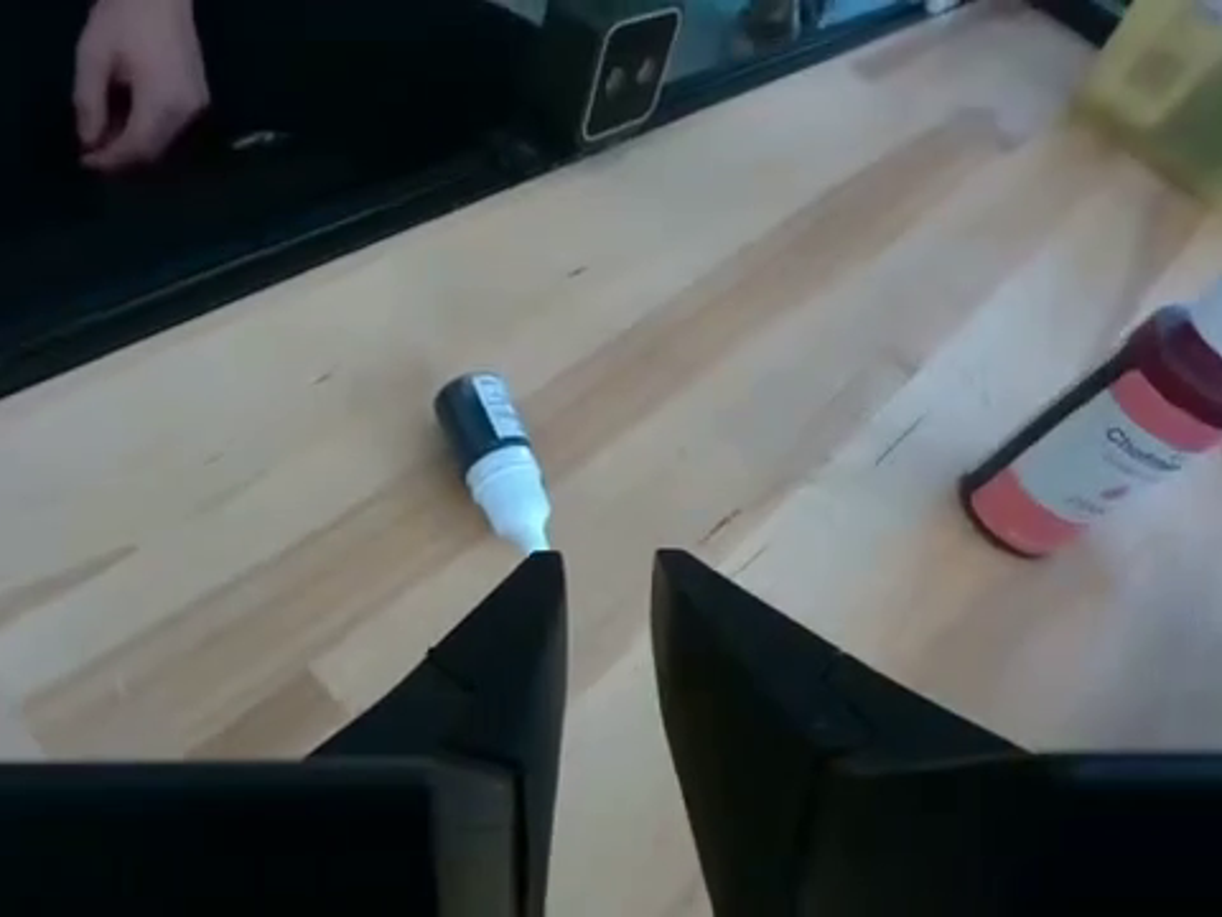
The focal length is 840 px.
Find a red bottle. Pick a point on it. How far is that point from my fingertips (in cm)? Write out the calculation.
Where the fingertips would meet: at (626, 599), depth ≈ 10.9 cm
Red bottle: at (1197, 378), depth ≈ 19.5 cm
Forward = object depth - fingertip depth = 19.5 - 10.9 = 8.6 cm
Right of the fingertips ≈ 14.4 cm
Down from the fingertips ≈ -3.7 cm
Straight-line distance = sqrt(forward^2 + right^2 + down^2) = sqrt(8.6^2 + 14.4^2 + (-3.7)^2) = 17.2 cm
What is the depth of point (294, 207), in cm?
25.5
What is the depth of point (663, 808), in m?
0.181
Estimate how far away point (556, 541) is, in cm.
21.2
